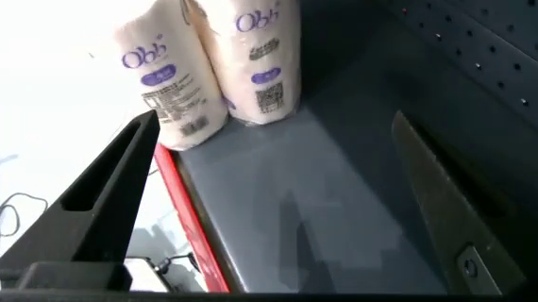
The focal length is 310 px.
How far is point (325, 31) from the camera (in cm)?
37.6
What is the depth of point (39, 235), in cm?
7.3
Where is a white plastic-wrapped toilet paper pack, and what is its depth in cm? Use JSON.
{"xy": [159, 57], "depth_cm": 20.2}
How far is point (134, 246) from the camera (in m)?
1.17
